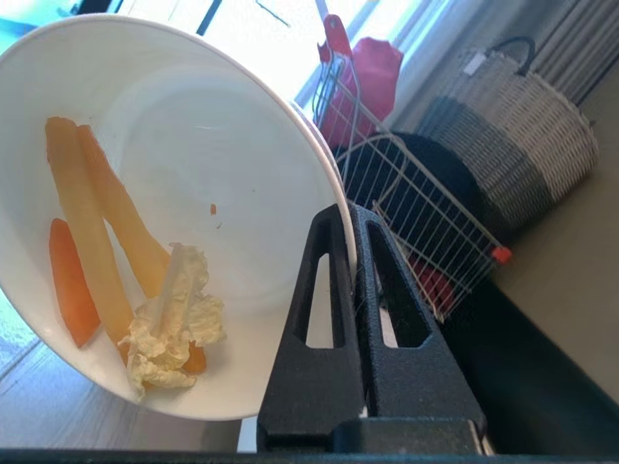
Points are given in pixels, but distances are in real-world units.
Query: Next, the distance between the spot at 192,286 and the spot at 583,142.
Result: Just about 101.3 centimetres.
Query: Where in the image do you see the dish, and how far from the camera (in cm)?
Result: 171,142, 16.6 centimetres
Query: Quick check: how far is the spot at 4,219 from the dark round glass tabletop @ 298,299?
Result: I'd need a view that shows the dark round glass tabletop, and this one doesn't.
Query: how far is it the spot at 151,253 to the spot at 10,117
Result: My estimate is 6.5 centimetres.
